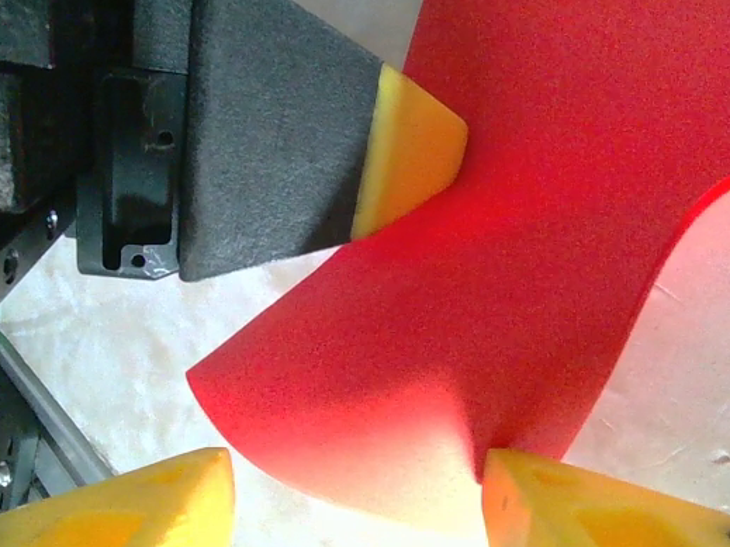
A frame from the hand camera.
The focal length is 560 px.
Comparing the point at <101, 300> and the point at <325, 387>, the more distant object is the point at <101, 300>.
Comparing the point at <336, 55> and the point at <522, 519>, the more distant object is the point at <336, 55>.
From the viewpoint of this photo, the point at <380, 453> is 11.4 cm away.
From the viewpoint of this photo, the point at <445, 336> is 11.3 cm away.
